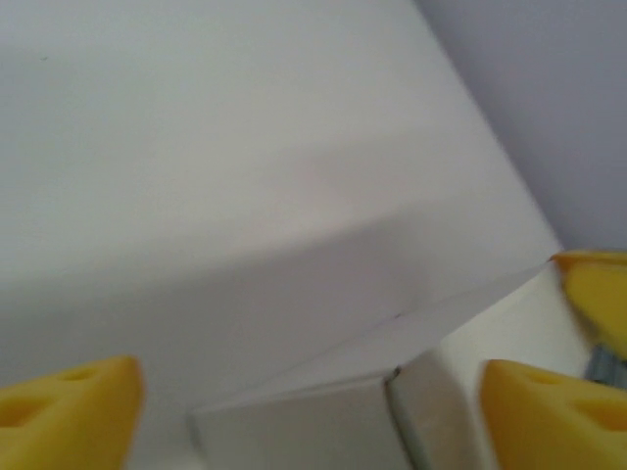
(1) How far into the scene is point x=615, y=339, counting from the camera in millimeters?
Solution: About 157 millimeters.
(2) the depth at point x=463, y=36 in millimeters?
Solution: About 602 millimeters.
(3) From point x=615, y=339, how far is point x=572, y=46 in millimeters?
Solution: About 522 millimeters.
